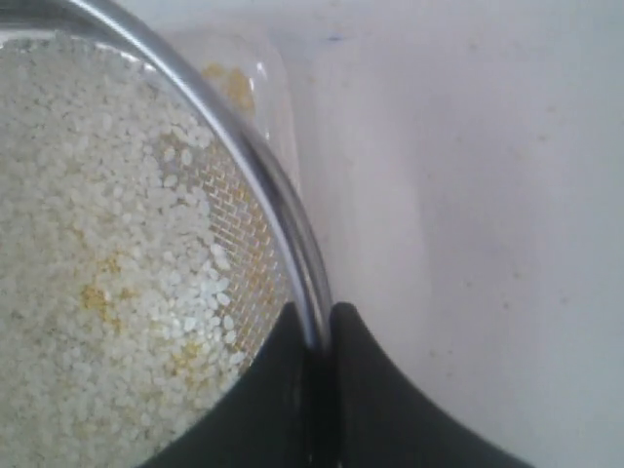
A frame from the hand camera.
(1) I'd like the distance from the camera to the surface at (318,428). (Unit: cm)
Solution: 10
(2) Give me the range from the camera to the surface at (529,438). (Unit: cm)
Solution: 18
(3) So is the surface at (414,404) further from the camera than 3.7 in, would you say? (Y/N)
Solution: N
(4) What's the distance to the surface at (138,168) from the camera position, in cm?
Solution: 14
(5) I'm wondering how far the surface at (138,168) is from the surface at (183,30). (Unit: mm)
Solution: 66
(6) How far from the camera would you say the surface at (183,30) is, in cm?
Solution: 18
